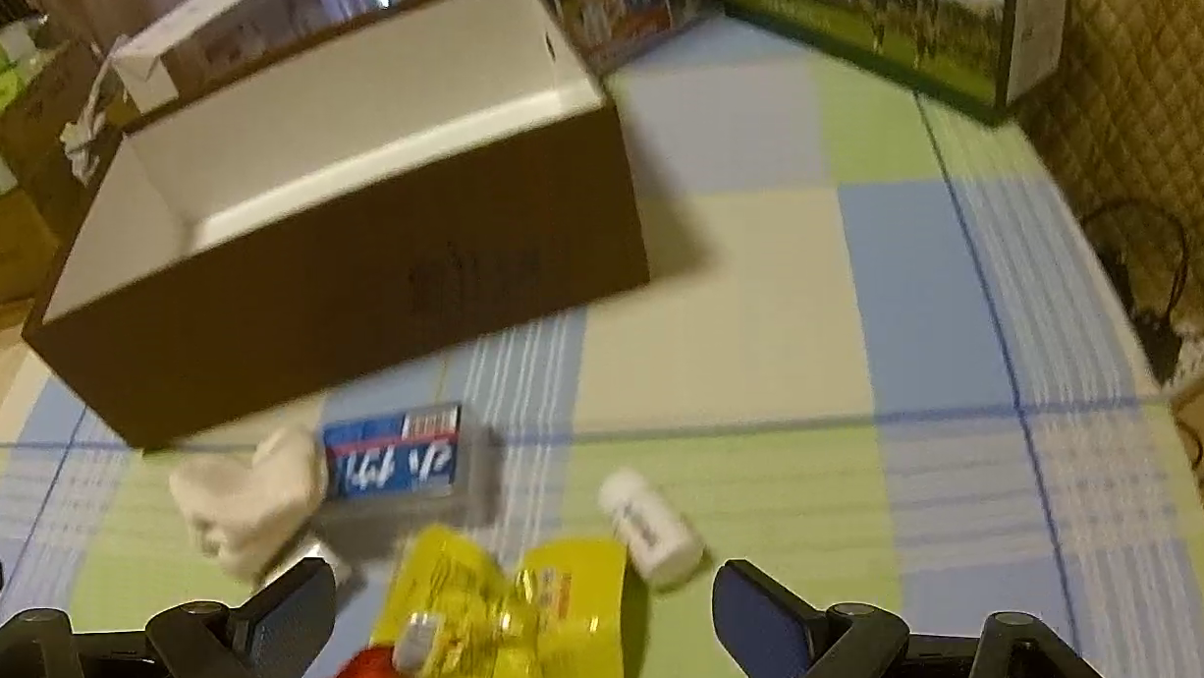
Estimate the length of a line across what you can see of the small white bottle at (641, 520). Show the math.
True span ≈ 5.3 cm
Edge pixels: (607, 477), (686, 577)
Apparent span = √((686 − 607)² + (577 − 477)²) = 127 px
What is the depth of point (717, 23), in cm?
57.4
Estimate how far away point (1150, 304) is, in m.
0.568
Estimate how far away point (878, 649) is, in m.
0.079
